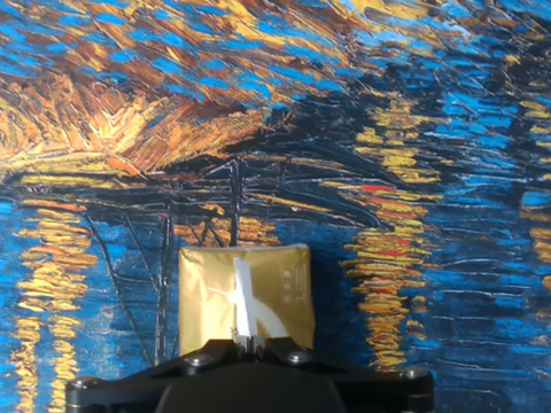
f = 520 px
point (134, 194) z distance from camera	39.6 cm
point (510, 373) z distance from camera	38.8 cm
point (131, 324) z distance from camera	38.8 cm
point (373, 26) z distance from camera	40.8 cm
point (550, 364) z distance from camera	38.8 cm
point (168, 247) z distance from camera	39.3 cm
